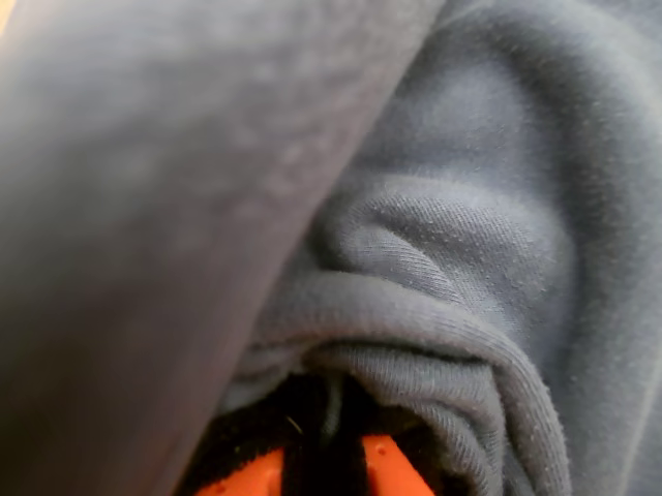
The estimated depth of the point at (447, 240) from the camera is 9.0cm.
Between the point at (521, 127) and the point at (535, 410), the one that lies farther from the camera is the point at (521, 127).
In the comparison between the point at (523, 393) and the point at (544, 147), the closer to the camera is the point at (523, 393).
